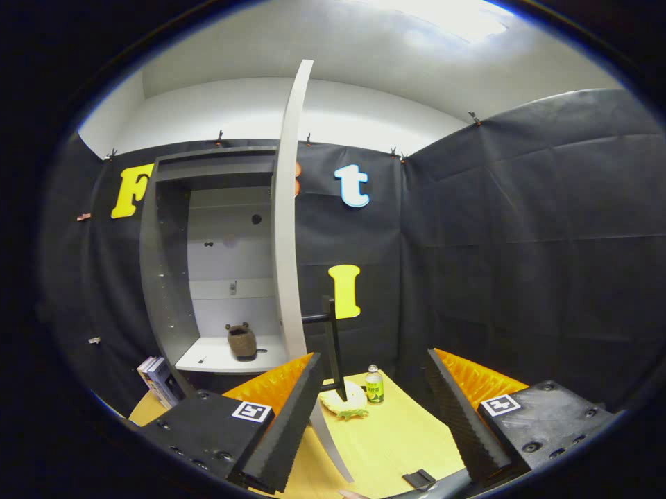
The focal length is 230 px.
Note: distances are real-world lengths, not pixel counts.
The Euclidean distance from the spot at pixel [369, 171] to the spot at pixel [394, 330] measures 93.6 centimetres.
distance from the spot at pixel [378, 140] to the spot at pixel [542, 369] is roughly 147.5 centimetres
The spot at pixel [403, 170] lies at roughly 113.9 centimetres from the camera.
From the lens, the spot at pixel [369, 171] is about 109.4 centimetres away.
From the lens, the spot at pixel [378, 140] is about 116.9 centimetres away.
The distance between the camera and the spot at pixel [369, 351] comes out to 100.4 centimetres.
The scene depth at the spot at pixel [394, 330] is 104.0 centimetres.
The distance between the lens and the spot at pixel [238, 330] is 57.9 centimetres.
